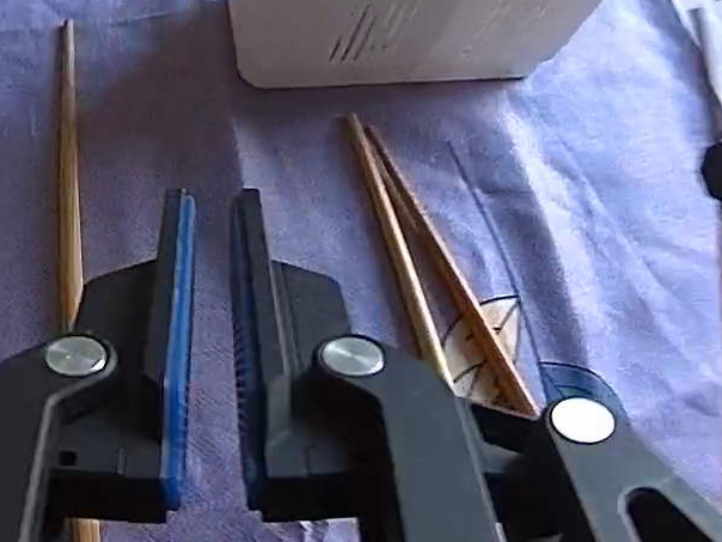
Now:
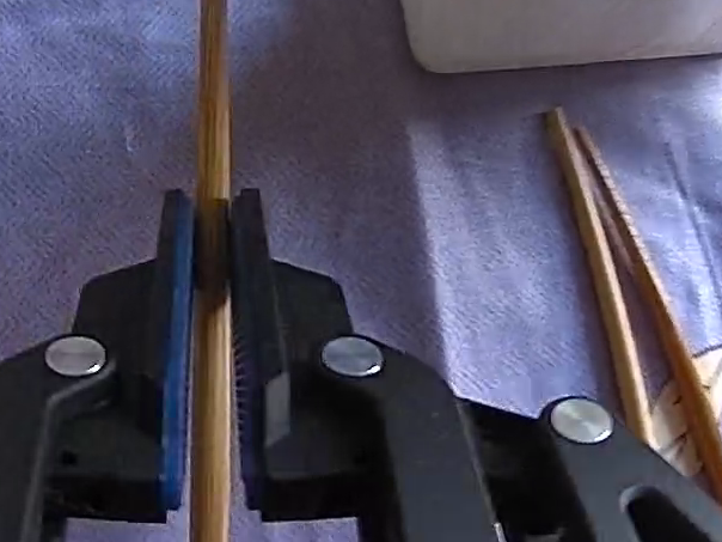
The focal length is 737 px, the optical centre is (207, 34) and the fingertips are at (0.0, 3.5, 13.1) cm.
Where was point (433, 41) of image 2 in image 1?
[255, 67]
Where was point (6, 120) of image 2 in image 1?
out of view
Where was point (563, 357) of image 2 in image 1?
[361, 294]
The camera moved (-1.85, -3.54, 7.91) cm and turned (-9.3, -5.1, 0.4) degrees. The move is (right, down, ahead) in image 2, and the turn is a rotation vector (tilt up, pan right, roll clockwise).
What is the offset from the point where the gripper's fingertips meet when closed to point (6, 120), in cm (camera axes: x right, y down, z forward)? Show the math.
Same point in image 1: out of view, so can't triangulate
Depth by eye ≈ 18.4 cm
Right of the camera ≈ -5.2 cm
Down from the camera ≈ 2.2 cm
Offset = (right, down, depth) - fingertips = (-5.2, 2.2, 18.4) - (0.0, 3.5, 13.1) = (-5.2, -1.3, 5.3) cm
Between the fingers? no
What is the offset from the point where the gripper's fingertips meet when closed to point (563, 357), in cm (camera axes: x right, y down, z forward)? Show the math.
Same point in image 1: (361, 294)
Lens distortion: too large to triangulate
Depth by eye ≈ 16.1 cm
Right of the camera ≈ 9.2 cm
Down from the camera ≈ 8.4 cm
Offset = (right, down, depth) - fingertips = (9.2, 8.4, 16.1) - (0.0, 3.5, 13.1) = (9.2, 4.9, 3.0) cm
Between the fingers? no
